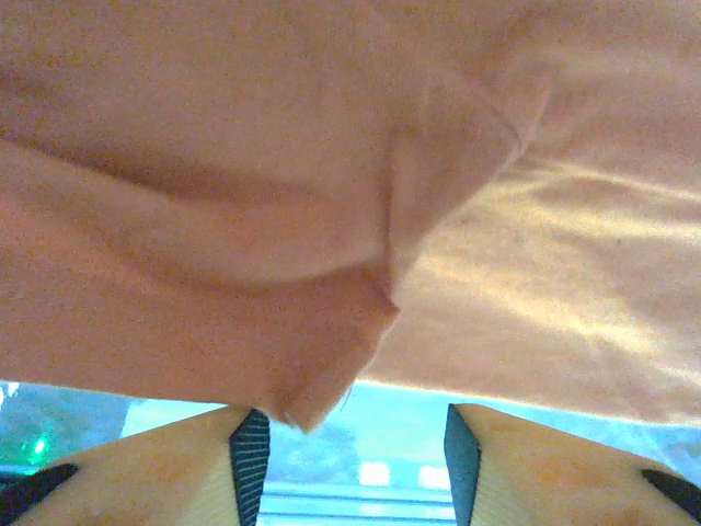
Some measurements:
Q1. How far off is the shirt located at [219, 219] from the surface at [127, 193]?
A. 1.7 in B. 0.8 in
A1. B. 0.8 in

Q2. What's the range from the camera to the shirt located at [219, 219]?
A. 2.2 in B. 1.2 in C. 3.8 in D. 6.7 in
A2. C. 3.8 in

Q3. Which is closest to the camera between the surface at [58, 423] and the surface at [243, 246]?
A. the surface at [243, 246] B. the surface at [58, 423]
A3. A. the surface at [243, 246]

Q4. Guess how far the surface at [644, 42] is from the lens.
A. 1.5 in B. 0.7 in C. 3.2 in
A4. C. 3.2 in

